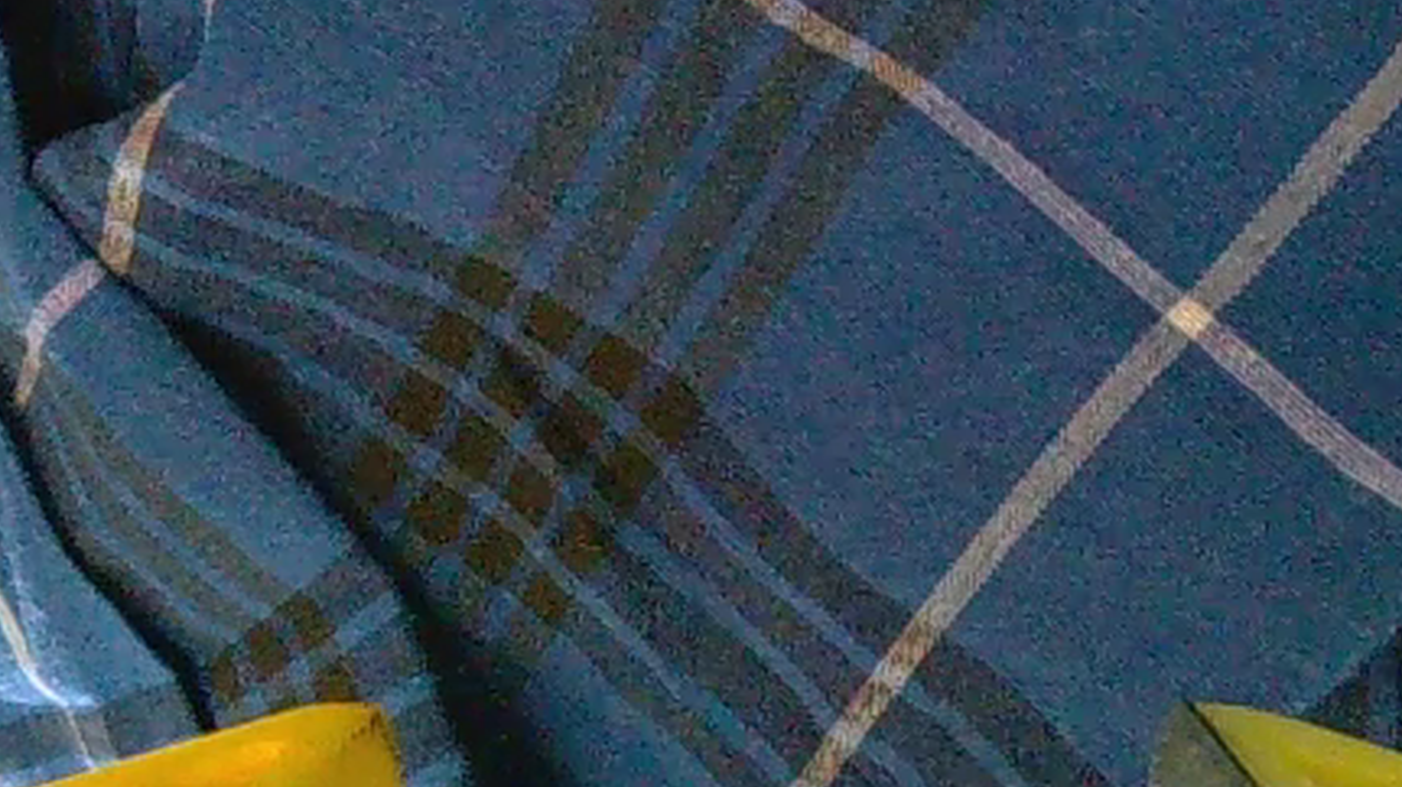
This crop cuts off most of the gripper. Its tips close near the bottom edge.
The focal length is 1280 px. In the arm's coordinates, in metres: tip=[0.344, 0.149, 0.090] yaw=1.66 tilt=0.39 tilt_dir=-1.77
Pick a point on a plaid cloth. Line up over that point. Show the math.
Plaid cloth: pixel (775, 180)
Where the gripper would land: (964, 456)
Error right in the image ≈ -0.024 m
Error up in the image ≈ 0.028 m
Image right, in the arm's axes = (cos(yaw), sin(yaw)) = (cos(1.66), sin(1.66)) = (-0.089, 0.996)
Image up, in the arm's axes = (-sin(yaw), cos(yaw)) = (-0.996, -0.089)
Move = error right × image right + error up × image up = -0.024 × (-0.089, 0.996) + 0.028 × (-0.996, -0.089) = (-0.026, -0.026) m
Target = tip + move = (0.344, 0.149) + (-0.026, -0.026) = (0.318, 0.123) m
Length of the move = √((-0.026)² + (-0.026)²) = 0.037 m
Lined up already (within 0.02 m)? 0.037 ≥ 0.02, so no
